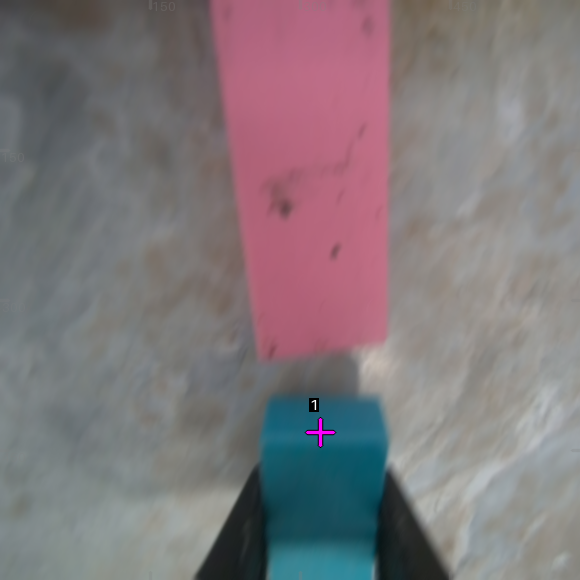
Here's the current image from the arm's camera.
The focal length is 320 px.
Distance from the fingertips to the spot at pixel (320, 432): 29 millimetres.
